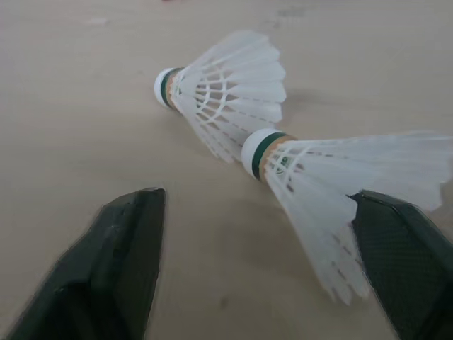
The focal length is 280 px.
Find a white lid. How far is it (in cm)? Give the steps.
Position in the image: (255, 138)
Opposite edges: (244, 168), (267, 128)
Size in the image = √((267 - 244)² + (168 - 128)²) = 46 px
Real size ≈ 2.1 cm
Distance from the camera = focal length × real size / size in the image = 280 × 2.1 / 46 = 12.8 cm
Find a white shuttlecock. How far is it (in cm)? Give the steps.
Position in the image: (230, 93)
Opposite edges: (191, 125), (271, 45)
Size in the image = √((271 - 191)² + (125 - 45)²) = 113 px
Real size ≈ 6.1 cm
Distance from the camera = focal length × real size / size in the image = 280 × 6.1 / 113 = 15.1 cm
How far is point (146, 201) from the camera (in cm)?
7.8
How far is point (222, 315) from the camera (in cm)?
8.8
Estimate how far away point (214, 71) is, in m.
0.149
